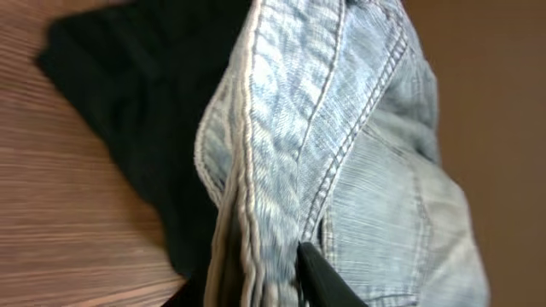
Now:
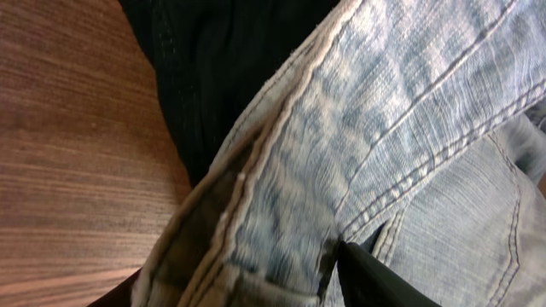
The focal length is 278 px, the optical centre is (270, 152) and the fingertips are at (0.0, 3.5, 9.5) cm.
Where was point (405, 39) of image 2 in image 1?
[286, 80]
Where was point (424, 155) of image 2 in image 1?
[329, 157]
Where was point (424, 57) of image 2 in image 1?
[303, 89]
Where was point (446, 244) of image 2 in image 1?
[373, 226]
